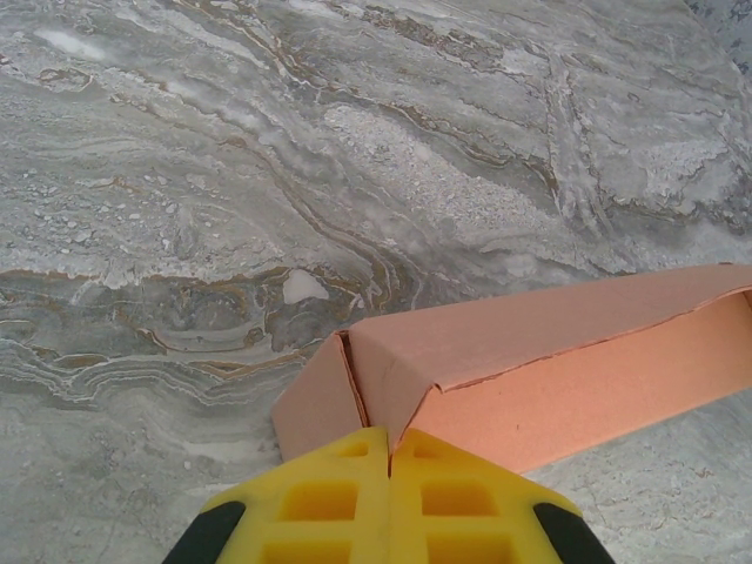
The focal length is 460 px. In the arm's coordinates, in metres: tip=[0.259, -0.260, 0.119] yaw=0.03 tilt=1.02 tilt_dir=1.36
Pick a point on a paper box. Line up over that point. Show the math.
Paper box: at (468, 364)
Going straight down, the gripper lands at: (293, 501)
Offset right in the image ≈ 0.008 m
Offset up in the image ≈ 0.014 m
Image right, in the arm's axes = (cos(yaw), sin(yaw)) = (cos(0.03), sin(0.03)) = (1.000, 0.030)
Image up, in the arm's axes = (-sin(yaw), cos(yaw)) = (-0.030, 1.000)
Move = offset right · image right + offset up · image up = 0.008 · (1.000, 0.030) + 0.014 · (-0.030, 1.000) = (0.008, 0.014) m
Goal = tip + move = (0.259, -0.260) + (0.008, 0.014) = (0.267, -0.246) m
Distance to move = √(0.008² + 0.014²) = 0.016 m
Lined up before the move (within 0.02 m)? 0.016 < 0.02, so yes
